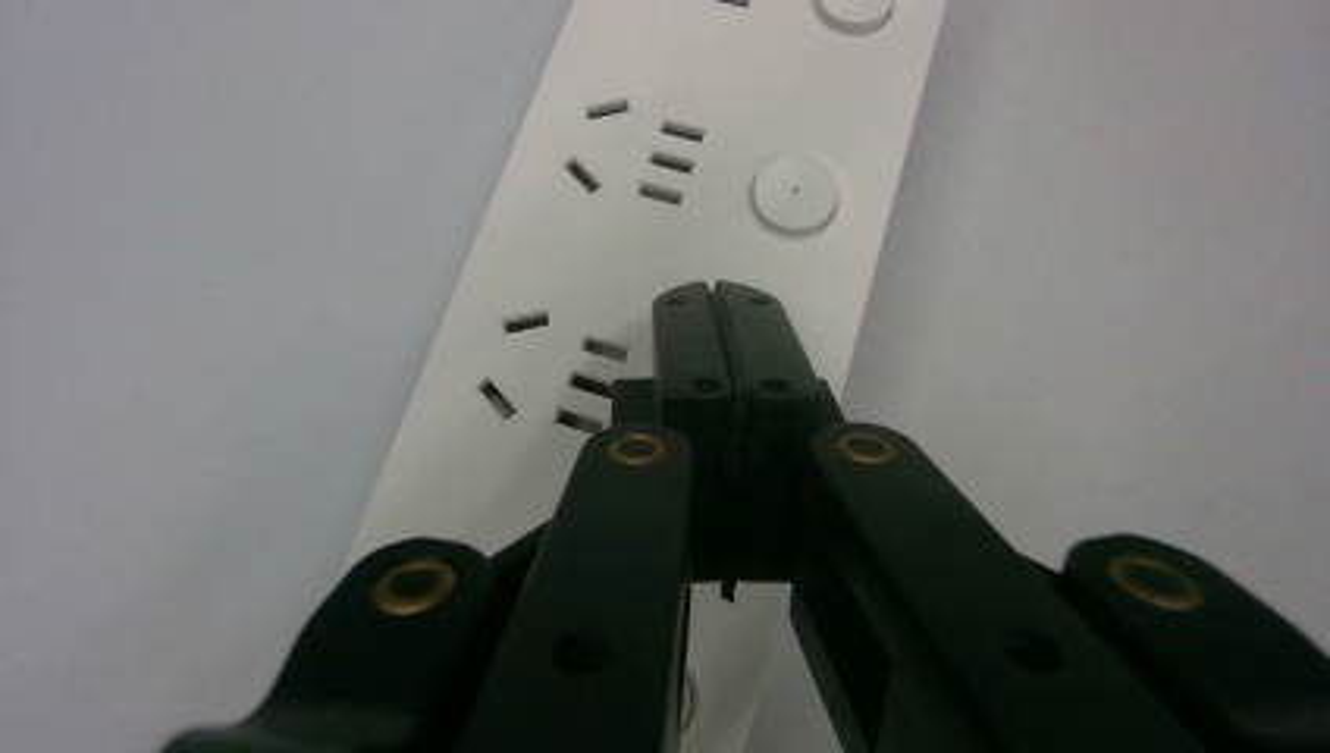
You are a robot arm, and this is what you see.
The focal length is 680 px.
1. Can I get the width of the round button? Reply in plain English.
The round button: about 1.5cm.
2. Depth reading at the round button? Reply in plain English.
Looks like 11.7cm.
